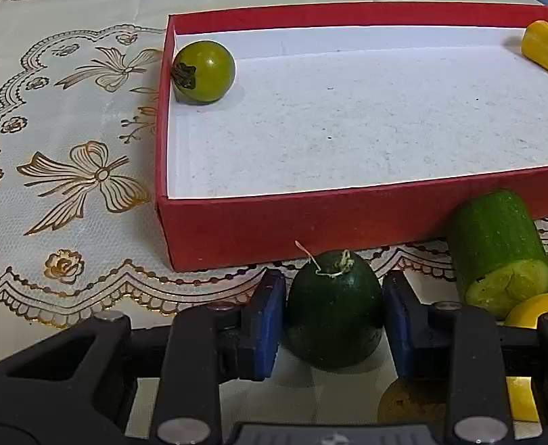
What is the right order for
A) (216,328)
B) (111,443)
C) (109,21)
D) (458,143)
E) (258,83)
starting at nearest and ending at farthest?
(111,443)
(216,328)
(458,143)
(258,83)
(109,21)

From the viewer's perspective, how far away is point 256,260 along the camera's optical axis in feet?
0.622

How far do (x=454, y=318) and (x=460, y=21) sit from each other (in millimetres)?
305

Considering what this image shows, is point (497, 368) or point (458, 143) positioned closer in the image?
point (497, 368)

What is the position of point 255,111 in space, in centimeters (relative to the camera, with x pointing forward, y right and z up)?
(27.2, -1.1, 6.0)

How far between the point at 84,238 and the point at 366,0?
1.128 feet

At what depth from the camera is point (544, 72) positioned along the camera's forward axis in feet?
1.035

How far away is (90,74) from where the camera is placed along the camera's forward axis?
1.031ft

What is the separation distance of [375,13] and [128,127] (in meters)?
0.184

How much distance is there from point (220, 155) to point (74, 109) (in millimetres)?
106

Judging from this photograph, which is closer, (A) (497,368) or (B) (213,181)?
(A) (497,368)

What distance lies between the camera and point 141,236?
0.203m

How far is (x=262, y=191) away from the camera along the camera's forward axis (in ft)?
0.729

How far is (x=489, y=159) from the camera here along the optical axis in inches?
9.40

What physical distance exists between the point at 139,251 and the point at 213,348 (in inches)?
4.67

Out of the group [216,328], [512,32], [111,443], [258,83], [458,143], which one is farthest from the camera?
[512,32]

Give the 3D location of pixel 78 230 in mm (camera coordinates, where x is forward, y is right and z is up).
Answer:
(206, -84, -5)

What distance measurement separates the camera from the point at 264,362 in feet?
0.344

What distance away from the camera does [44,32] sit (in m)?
0.379

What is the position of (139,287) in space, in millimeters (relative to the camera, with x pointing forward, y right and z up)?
(184, -51, -25)

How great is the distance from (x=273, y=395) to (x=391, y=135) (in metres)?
0.155

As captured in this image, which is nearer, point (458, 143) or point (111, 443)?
point (111, 443)

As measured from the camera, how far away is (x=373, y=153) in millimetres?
242
